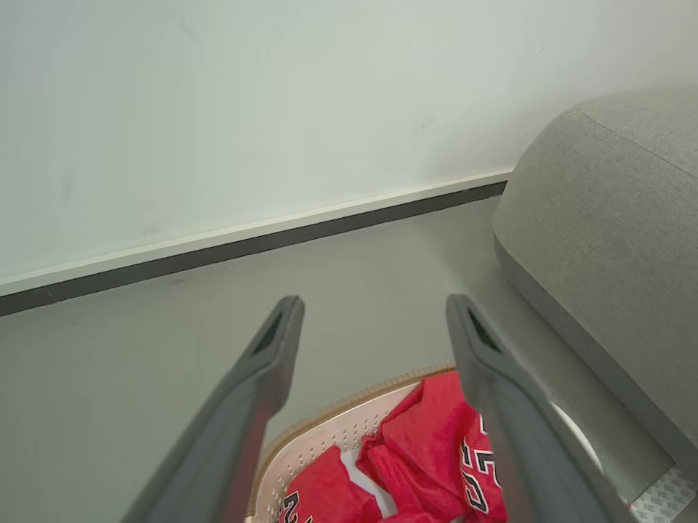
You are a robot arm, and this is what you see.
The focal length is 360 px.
How far off is the surface at [446, 394] from whoever took this picture? Roughly is fine. Write numbers in words.

thirteen inches

Estimate the distance from the camera to the surface at [128, 410]. Roughly is fine. Write numbers in words.

nineteen inches

Estimate how far from the lens the surface at [6, 452] is. Roughly is fine. Write numbers in words.

seventeen inches

Find the depth of the surface at [294, 157]. Roughly is fine. Write numbers in words.

twenty-four inches

Give an estimate of the distance between the surface at [134, 437] and the surface at [6, 452]. Roughly is fine. Write numbers in words.

six inches

Give the depth of the surface at [535, 319] relative to the camera. Roughly is fine. Write numbers in words.

twenty-four inches

depth from camera for the surface at [521, 391]
Roughly is fine. Write numbers in words.

three inches

What depth does the camera see the surface at [134, 437] at? Roughly is fine. Write numbers in words.

eighteen inches

